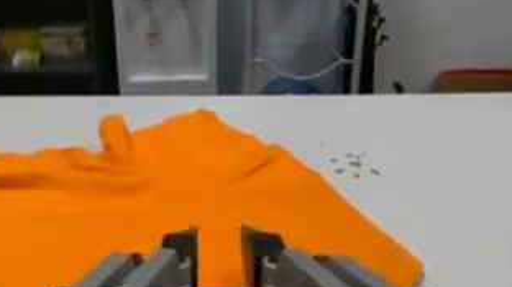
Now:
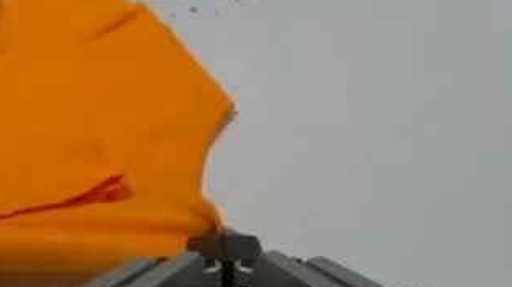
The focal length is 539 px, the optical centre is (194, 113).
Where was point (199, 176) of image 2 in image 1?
out of view
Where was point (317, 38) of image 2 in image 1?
[473, 235]
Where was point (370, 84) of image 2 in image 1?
out of view
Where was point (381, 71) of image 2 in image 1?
out of view
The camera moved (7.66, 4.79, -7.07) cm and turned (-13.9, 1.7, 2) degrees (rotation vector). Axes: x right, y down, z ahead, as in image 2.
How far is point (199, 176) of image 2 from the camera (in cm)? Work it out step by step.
Match in image 1: out of view, so can't triangulate
Depth by eye ≈ 31.9 cm
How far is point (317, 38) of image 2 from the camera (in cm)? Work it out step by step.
Match in image 1: (473, 235)
Lens distortion: small
Without the rotation = (473, 235) rotated by (13.9, -1.7, -2) degrees = (449, 92)
Disparity in x = 449 − 317 = 132 px
Pixels from centre = 449 − 194 = 255 px
Depth = (focal length × move right − pixels from centre × move ahead) / disparity = (539 × 7.66 − 255 × (-7.07)) / 132 = (4128.74 − (-1802.85)) / 132 = 5931.59 / 132 = 44.9 cm
